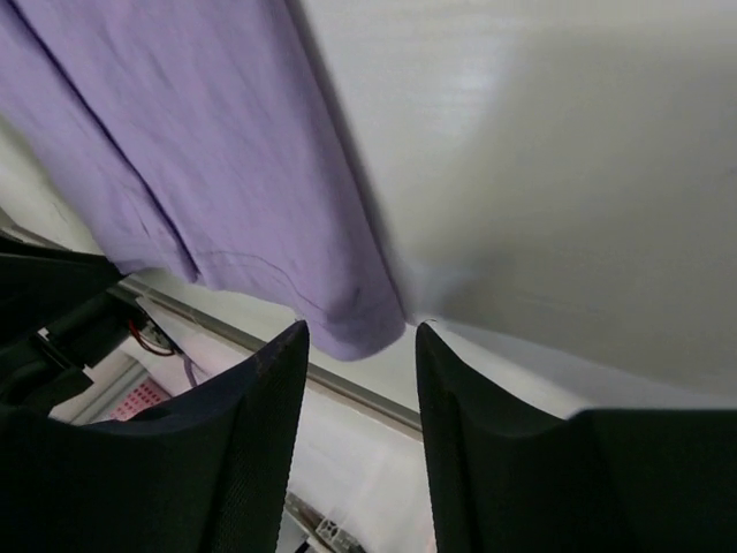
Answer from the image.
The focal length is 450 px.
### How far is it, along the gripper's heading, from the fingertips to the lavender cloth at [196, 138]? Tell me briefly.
Around 57 mm forward.

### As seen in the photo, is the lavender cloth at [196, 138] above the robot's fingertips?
Yes.

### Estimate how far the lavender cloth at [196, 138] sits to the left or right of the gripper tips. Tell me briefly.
Around 59 mm to the left.

